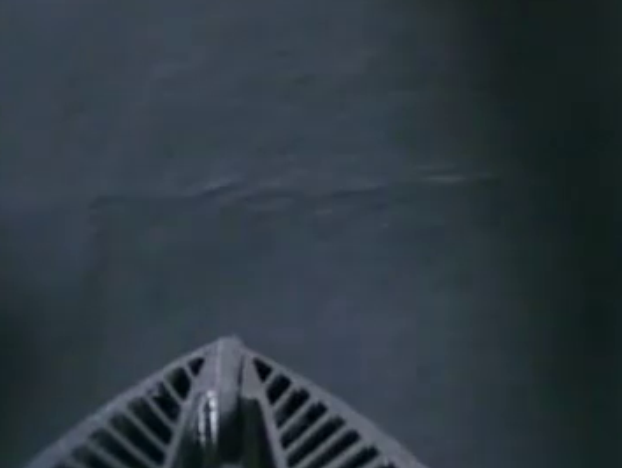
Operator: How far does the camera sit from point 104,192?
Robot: around 0.281 m
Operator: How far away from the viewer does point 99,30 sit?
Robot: around 0.304 m
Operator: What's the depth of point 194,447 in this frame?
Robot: around 0.112 m
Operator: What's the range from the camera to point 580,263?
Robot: around 0.258 m
